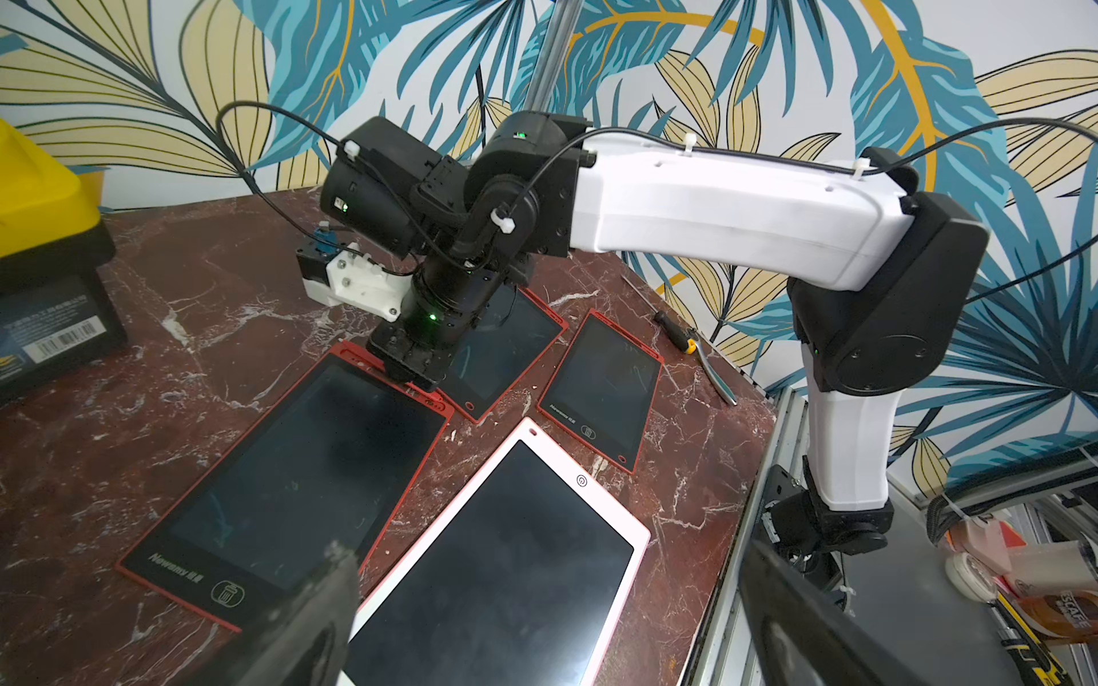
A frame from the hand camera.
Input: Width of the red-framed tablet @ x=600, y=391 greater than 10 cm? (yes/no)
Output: Yes.
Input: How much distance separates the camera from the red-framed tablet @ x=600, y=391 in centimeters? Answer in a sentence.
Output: The depth is 53.2 cm.
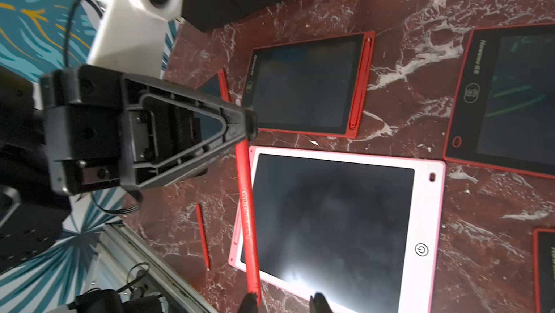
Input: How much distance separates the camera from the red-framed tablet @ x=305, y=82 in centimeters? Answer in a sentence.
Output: The depth is 38.4 cm.
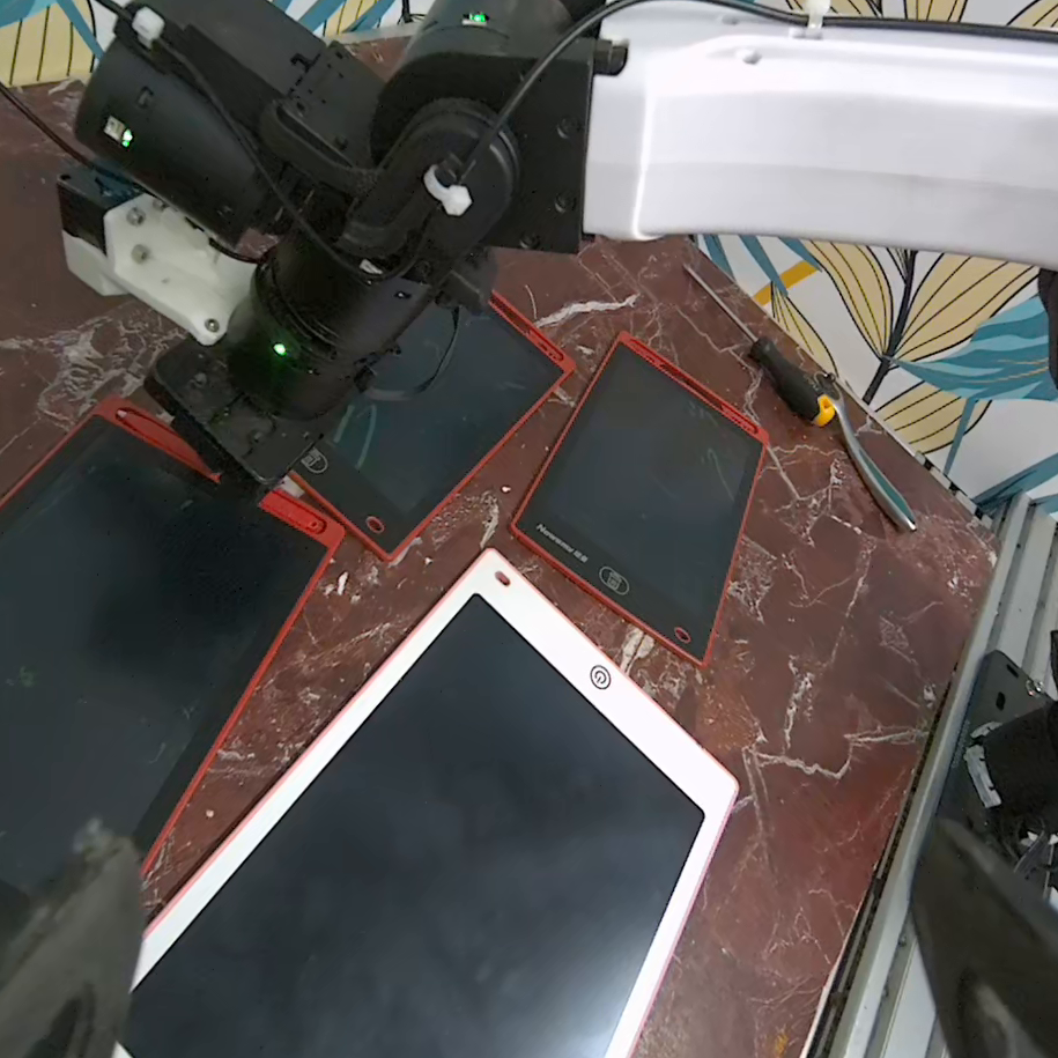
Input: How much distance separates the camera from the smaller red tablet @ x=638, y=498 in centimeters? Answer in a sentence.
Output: The depth is 53.2 cm.
